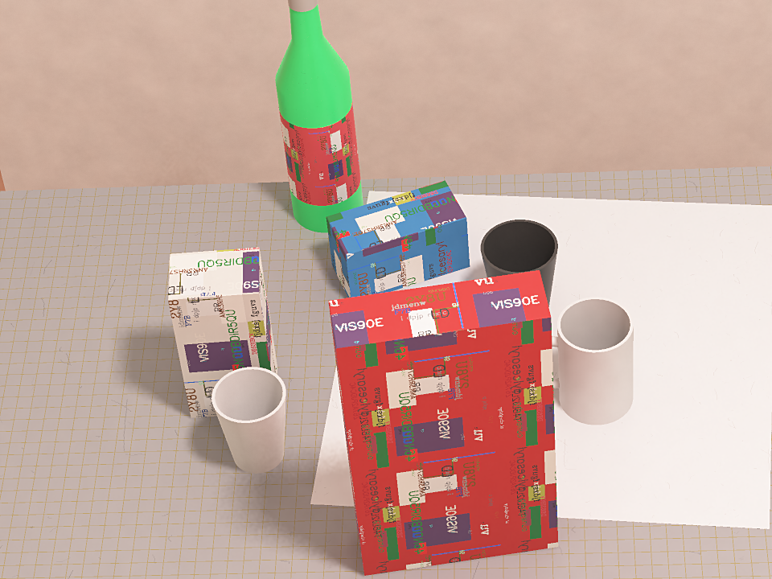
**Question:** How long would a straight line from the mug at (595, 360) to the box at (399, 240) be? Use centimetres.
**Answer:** The vector from the mug at (595, 360) to the box at (399, 240) has a length of 27 cm.

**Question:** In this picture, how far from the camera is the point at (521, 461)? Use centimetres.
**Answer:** Seen from the camera, the point at (521, 461) lies at a depth of 216 cm.

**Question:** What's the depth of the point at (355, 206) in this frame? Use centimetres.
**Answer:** Measured from the camera, the point at (355, 206) is 256 cm away.

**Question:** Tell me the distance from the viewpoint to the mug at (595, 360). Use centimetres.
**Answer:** The distance between the lens and the mug at (595, 360) is 229 cm.

